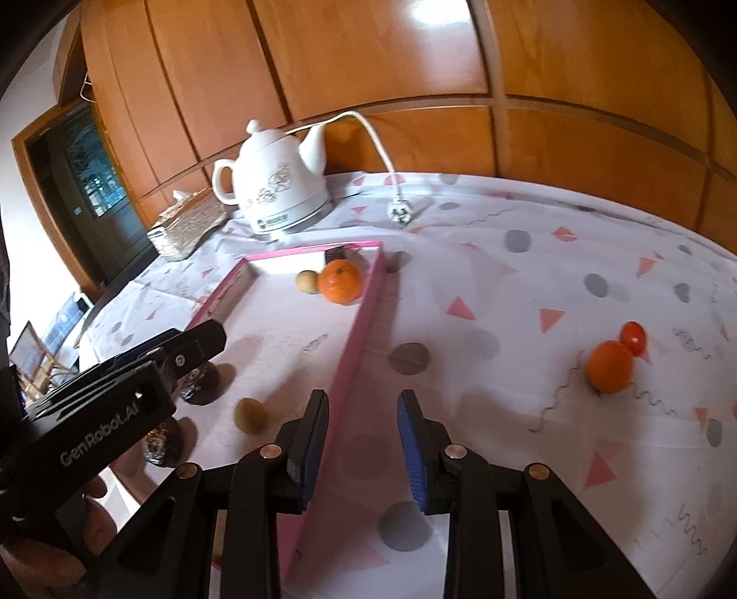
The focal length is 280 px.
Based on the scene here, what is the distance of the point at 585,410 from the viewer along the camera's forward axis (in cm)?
14.3

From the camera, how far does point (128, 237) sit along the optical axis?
2688 millimetres

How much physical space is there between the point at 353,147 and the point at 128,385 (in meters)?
0.50

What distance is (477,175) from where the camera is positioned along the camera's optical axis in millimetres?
377

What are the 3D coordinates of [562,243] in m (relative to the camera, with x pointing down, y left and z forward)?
(-0.080, -0.207, 0.233)

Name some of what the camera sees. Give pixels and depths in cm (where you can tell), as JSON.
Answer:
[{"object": "cherry tomato", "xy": [632, 337]}, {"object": "pink tray", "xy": [364, 318], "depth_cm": 22.1}, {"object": "small orange", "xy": [609, 367]}]

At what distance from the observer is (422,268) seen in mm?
270

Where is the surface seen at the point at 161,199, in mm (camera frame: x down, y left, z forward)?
(-491, 811, 856)

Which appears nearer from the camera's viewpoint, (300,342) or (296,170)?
(300,342)

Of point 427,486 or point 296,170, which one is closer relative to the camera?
point 427,486

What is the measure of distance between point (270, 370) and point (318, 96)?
463 mm

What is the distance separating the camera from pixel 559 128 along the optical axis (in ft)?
0.83

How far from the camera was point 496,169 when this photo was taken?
0.36 meters

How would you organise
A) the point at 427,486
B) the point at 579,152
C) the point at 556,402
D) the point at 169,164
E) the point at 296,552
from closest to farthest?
1. the point at 427,486
2. the point at 296,552
3. the point at 556,402
4. the point at 579,152
5. the point at 169,164

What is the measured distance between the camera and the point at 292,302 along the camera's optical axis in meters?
0.28

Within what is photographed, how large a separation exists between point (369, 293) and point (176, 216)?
1.655 feet

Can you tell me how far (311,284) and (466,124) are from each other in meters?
0.33

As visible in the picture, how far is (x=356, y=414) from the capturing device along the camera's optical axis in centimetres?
18.3
